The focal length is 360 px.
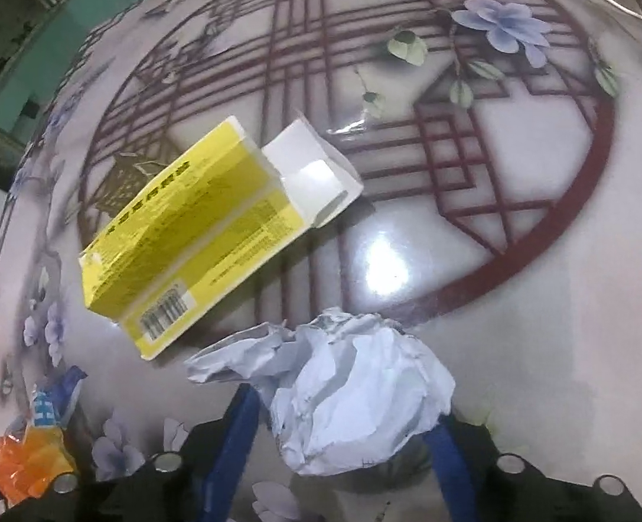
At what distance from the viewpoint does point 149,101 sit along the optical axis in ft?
0.931

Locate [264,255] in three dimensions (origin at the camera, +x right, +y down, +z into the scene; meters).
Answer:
(-0.026, -0.003, 0.166)

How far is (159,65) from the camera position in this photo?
31.0cm

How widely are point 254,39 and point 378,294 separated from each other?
24.6cm

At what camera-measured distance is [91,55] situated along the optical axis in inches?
17.25

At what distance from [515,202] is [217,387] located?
16.7 centimetres

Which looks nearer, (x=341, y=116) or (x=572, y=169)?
(x=572, y=169)

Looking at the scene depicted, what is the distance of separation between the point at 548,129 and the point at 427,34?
4.32 inches

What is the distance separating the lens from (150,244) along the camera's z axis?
0.155 meters

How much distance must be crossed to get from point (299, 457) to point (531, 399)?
94 millimetres

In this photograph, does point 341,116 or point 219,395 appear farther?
point 341,116

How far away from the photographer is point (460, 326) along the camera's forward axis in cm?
13.9

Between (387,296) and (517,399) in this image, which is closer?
(517,399)

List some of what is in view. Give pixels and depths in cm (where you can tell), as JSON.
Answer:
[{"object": "desk", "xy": [543, 319], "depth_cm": 12.8}, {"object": "orange wrapper", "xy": [31, 460]}, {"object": "opened yellow cardboard box", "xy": [184, 236], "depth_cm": 16.3}, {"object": "crumpled white paper ball", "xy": [355, 395], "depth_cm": 9.3}]

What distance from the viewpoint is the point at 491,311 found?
13.7cm

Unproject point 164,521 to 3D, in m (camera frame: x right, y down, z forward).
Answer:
(-0.031, 0.049, 0.052)

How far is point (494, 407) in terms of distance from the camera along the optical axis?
0.403 ft

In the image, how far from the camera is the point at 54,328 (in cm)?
22.5
